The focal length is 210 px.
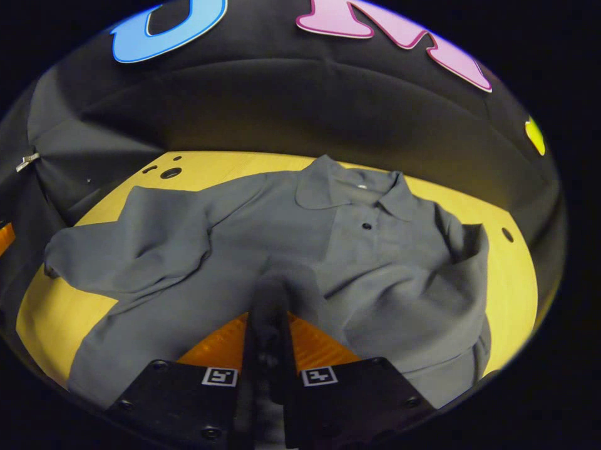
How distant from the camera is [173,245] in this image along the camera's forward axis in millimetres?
205

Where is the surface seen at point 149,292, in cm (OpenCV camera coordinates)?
(-15.7, 8.3, 15.7)

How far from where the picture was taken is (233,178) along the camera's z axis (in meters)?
0.362

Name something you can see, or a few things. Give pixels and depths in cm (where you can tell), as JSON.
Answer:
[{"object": "yellow table", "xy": [509, 275]}, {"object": "grey collared shirt", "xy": [362, 262], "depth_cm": 23.2}]

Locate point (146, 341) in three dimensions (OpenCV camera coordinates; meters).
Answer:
(-0.144, 0.133, 0.120)

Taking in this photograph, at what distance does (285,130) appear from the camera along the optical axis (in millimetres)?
370

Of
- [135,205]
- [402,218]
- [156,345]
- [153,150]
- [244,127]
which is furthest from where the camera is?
[153,150]

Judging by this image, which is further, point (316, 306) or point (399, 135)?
point (399, 135)

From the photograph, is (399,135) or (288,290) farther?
(399,135)

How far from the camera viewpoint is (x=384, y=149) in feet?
1.206

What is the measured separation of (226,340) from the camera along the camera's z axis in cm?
9.2

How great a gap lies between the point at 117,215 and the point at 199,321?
303 millimetres

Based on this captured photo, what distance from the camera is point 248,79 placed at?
0.258m

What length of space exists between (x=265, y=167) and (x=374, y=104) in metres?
0.264

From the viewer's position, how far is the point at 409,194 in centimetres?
34.2

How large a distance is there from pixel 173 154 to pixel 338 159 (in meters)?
0.449

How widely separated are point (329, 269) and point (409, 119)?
34.0cm

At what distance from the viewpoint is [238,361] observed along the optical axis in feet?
0.239
